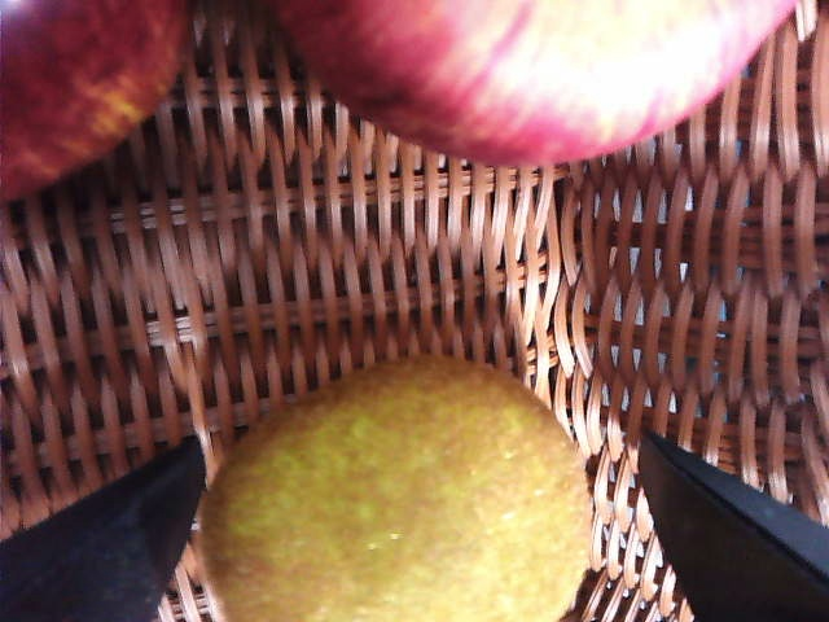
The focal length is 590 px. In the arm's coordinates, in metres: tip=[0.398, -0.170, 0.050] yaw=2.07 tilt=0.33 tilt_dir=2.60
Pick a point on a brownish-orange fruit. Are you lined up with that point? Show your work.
Brownish-orange fruit: pixel (395, 498)
Going straight down, the gripper lands at: (428, 453)
Gap right in the image ≈ -0.012 m
Gap up in the image ≈ 0.002 m
Image right, in the arm's axes = (cos(yaw), sin(yaw)) = (cos(2.07), sin(2.07)) = (-0.479, 0.878)
Image up, in the arm's axes = (-sin(yaw), cos(yaw)) = (-0.878, -0.479)
Move = gap right · image right + gap up · image up = -0.012 · (-0.479, 0.878) + 0.002 · (-0.878, -0.479) = (0.004, -0.011) m
New position = tip + move = (0.398, -0.170) + (0.004, -0.011) = (0.402, -0.181) m
Length of the move = √(0.004² + (-0.011)²) = 0.012 m
Lined up (within 0.02 m)? 0.012 < 0.02, so yes
